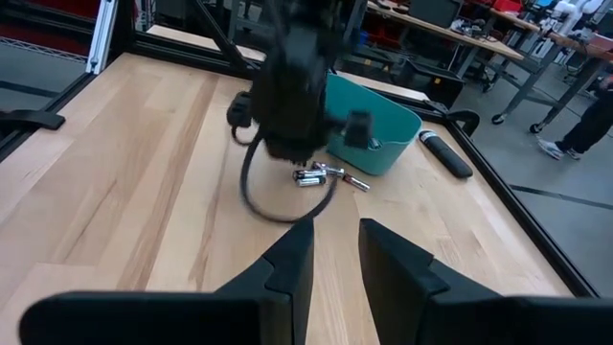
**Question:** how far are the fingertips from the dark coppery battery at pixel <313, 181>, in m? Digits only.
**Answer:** 0.335

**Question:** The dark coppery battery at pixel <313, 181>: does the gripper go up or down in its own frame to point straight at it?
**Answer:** down

